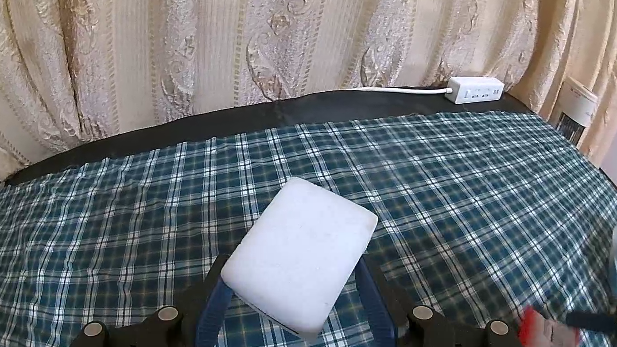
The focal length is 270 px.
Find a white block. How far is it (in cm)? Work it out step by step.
Position in the image: (294, 262)
Endpoints: (251, 227), (347, 280)
Apparent size = √((347 − 251)² + (280 − 227)²) = 110 px
Real size ≈ 4.4 cm
Depth = focal length × real size ÷ apparent size = 270 × 4.4 ÷ 110 = 10.8 cm
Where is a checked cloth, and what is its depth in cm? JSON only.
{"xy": [495, 218], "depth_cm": 23.1}
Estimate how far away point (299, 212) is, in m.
0.115
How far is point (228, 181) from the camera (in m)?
0.271
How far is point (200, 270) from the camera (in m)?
0.197
